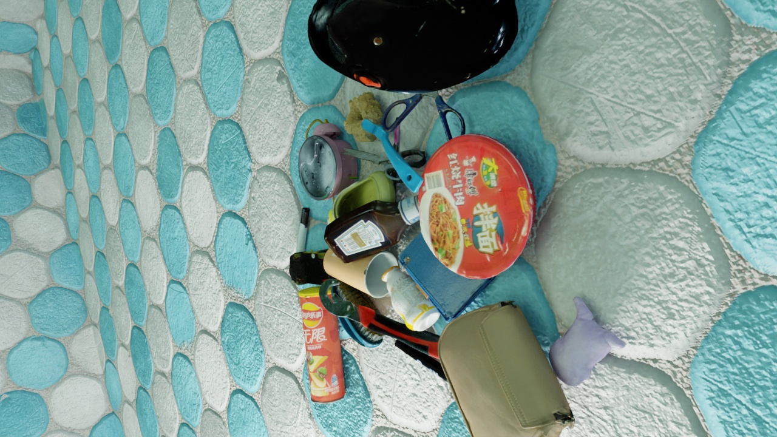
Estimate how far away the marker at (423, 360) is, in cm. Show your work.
Edges: (395, 341), (445, 376)
Actual size across the line of sight: about 10.0 cm
Apparent size = sqrt((445 - 395)^2 + (376 - 341)^2) = 61 px
Focal length: about 560 px
Distance from the camera = focal length * actual size / apparent size = 560 * 10.0 / 61 = 91.8 cm
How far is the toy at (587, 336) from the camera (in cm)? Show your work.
Edges: (561, 380), (611, 331)
Actual size across the line of sight: about 8.7 cm
Apparent size = sqrt((611 - 561)^2 + (380 - 331)^2) = 70 px
Distance from the camera = focal length * actual size / apparent size = 560 * 8.7 / 70 = 69.6 cm
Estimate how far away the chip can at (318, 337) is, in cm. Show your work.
Edges: (315, 286), (330, 401)
Actual size across the line of sight: about 22.4 cm
Apparent size = sqrt((330 - 315)^2 + (401 - 286)^2) = 116 px
Distance from the camera = focal length * actual size / apparent size = 560 * 22.4 / 116 = 108.1 cm
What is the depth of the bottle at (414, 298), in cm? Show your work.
Edges: (384, 273), (429, 328)
Actual size across the line of sight: about 11.3 cm
Apparent size = sqrt((429 - 384)^2 + (328 - 273)^2) = 71 px
Distance from the camera = focal length * actual size / apparent size = 560 * 11.3 / 71 = 89.1 cm
